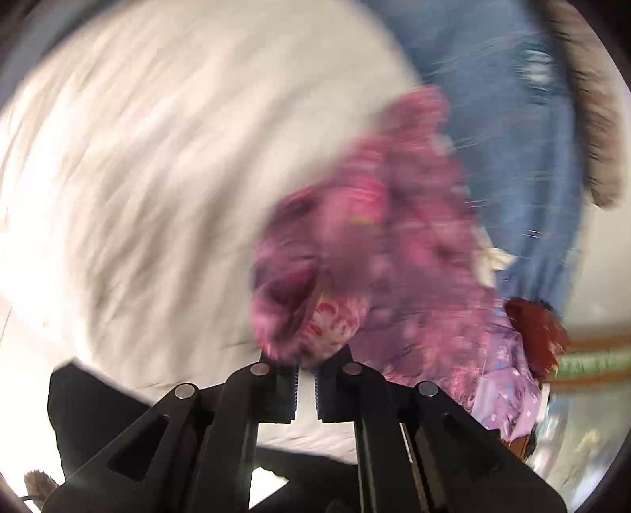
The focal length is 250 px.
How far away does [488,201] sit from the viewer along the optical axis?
1.469 ft

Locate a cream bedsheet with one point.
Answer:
[158, 156]

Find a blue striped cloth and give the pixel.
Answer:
(516, 128)

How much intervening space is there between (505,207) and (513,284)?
0.31 metres

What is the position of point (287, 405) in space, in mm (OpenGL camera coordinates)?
(-9, -51, -72)

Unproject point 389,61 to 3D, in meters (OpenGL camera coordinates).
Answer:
(0.099, 0.252, -0.233)

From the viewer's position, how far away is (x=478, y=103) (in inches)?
12.19

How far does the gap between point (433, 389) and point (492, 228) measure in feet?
1.95

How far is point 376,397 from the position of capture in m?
0.06

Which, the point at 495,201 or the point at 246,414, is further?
the point at 495,201

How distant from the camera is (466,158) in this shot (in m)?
0.40

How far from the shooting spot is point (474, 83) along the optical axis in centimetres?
28.5

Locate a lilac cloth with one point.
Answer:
(504, 388)

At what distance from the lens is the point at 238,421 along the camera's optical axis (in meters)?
0.05

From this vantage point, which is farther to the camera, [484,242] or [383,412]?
[484,242]

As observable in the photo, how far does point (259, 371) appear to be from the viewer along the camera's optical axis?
0.08 metres

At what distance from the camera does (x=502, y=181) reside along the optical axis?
40.8 cm

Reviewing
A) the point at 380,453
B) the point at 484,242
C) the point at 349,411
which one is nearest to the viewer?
the point at 380,453

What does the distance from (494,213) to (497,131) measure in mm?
201
